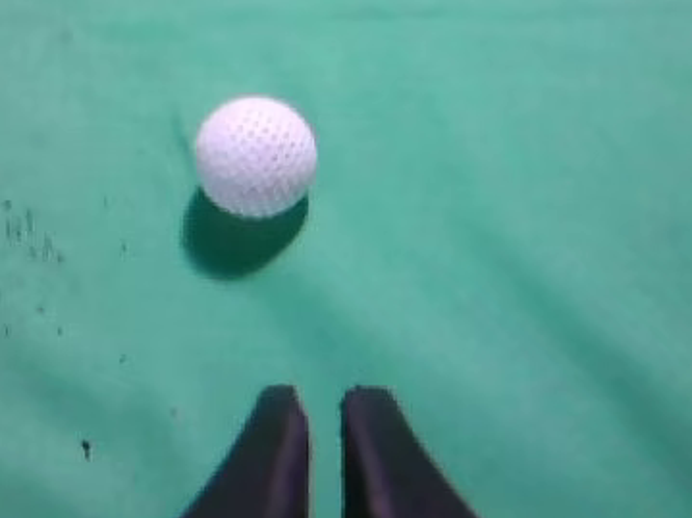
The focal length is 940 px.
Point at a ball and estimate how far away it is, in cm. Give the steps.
Position in the image: (255, 158)
Edges: (195, 157), (317, 157)
Apparent span = 317 - 195 = 122 px
True span ~ 3.8 cm
Distance = focal length * true span / apparent span = 940 * 3.8 / 122 = 29.3 cm
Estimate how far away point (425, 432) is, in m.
0.28
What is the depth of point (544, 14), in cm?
34.9
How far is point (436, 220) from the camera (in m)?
0.31
